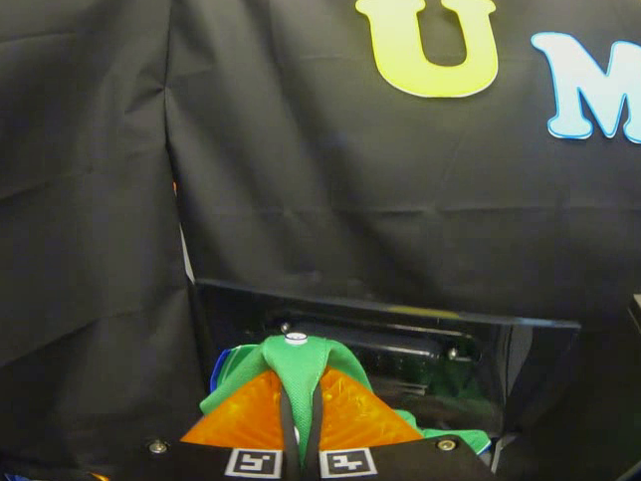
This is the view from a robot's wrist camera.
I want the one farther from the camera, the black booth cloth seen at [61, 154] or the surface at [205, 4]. the surface at [205, 4]
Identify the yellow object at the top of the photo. a letter U
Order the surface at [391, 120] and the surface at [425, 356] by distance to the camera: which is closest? the surface at [425, 356]
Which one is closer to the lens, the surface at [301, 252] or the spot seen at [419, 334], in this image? the spot seen at [419, 334]
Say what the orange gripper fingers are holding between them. green fabric
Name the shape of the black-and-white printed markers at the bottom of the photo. roughly square
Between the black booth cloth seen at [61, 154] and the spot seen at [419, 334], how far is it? about 68.5 cm
